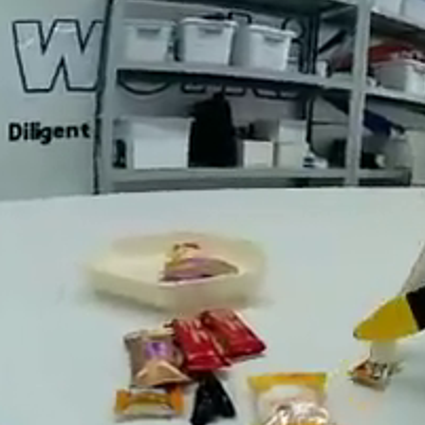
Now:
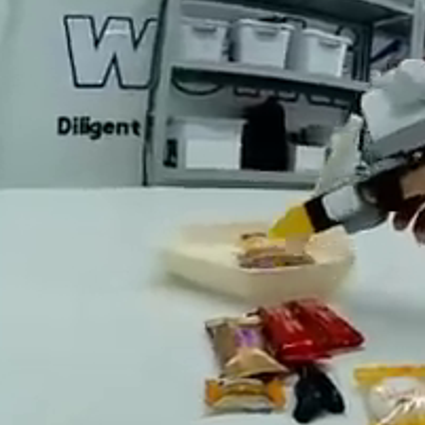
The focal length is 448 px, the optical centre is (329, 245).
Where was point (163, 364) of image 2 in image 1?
[86, 377]
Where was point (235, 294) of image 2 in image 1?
[156, 306]
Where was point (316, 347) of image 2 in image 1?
[218, 357]
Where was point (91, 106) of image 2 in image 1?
[41, 111]
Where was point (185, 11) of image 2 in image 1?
[129, 12]
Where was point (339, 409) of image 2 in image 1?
[230, 414]
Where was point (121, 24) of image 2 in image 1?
[68, 26]
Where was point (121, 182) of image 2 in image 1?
[71, 189]
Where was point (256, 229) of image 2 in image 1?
[187, 239]
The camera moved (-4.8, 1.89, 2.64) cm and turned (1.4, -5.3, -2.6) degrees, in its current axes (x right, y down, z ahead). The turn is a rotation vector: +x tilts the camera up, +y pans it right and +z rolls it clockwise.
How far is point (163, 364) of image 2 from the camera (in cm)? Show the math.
Match in image 1: (86, 377)
Lens distortion: too large to triangulate
Depth ≈ 27.0 cm
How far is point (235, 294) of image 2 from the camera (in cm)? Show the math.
Match in image 1: (156, 306)
Lens distortion: too large to triangulate
Depth ≈ 38.8 cm
